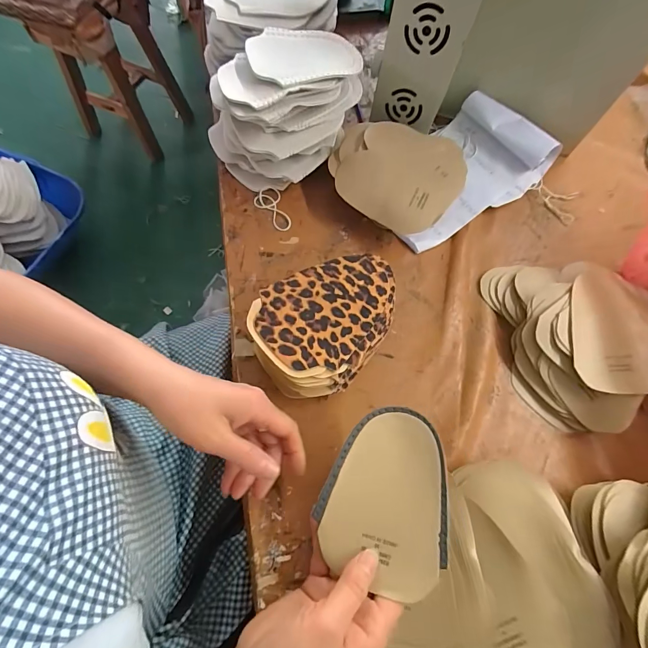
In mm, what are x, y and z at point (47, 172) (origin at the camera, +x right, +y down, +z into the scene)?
(-825, -453, 1071)

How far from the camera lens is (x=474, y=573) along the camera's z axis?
0.956 feet

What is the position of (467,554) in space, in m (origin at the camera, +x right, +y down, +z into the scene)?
(0.119, 0.191, 0.297)

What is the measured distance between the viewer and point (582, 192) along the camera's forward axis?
1.618ft

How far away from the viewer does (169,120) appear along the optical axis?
1361mm

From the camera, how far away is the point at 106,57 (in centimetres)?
104.4

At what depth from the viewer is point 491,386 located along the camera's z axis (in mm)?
389

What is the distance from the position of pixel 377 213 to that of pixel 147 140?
1248mm

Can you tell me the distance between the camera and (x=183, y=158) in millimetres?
1412

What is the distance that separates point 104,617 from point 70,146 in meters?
1.627

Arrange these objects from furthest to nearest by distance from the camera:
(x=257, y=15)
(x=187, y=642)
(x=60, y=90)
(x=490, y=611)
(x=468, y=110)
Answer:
(x=60, y=90) → (x=468, y=110) → (x=257, y=15) → (x=187, y=642) → (x=490, y=611)

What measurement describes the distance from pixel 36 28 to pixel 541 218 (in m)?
1.286

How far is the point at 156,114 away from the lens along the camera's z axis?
4.410ft

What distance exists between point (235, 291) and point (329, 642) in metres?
0.326

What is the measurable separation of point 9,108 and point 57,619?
1841 mm

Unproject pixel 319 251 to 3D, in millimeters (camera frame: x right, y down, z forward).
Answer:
(-6, -90, 444)

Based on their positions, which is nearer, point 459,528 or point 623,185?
point 459,528

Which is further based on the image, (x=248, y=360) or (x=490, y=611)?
(x=248, y=360)

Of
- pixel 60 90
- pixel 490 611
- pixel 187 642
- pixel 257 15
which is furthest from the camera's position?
pixel 60 90

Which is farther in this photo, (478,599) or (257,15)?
(257,15)

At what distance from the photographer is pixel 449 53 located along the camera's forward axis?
40.2 centimetres

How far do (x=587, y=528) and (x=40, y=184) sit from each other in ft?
4.802

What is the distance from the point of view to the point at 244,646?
249 mm
